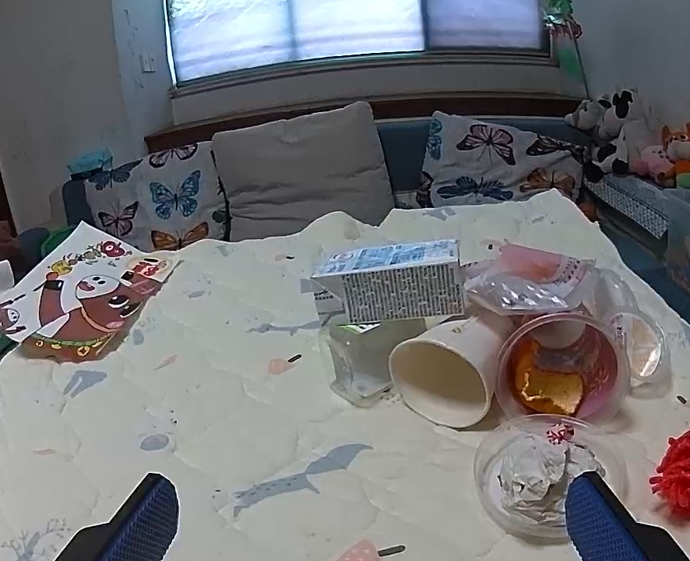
1. Which is more close to camera, the red snack tub at (x=560, y=365) or the cartoon picture sheet at (x=89, y=300)?
red snack tub
2. Estimate the distance from the camera to the tipped paper cup at (x=441, y=368). [centimeters] Leave out the unit.
31.2
3. What's the range from the camera to the spot at (x=278, y=418), in centimeters? Leave out the unit.
34.3
4. Estimate depth: the spot at (x=224, y=354). [centimeters] Leave out the unit.
43.4
5. In terms of distance to the camera, which is greater: the spot at (x=136, y=396) or the spot at (x=173, y=76)?
spot at (x=173, y=76)
6. camera to the carton at (x=389, y=280) distance pls
[centimeters] Leave out the unit.
33.0
7. depth check: the spot at (x=135, y=483) beyond the quilted table at (x=229, y=421)?
no
8. At what distance from the camera does the spot at (x=550, y=274) appear, in centimeters? Leave out the unit.
33.0
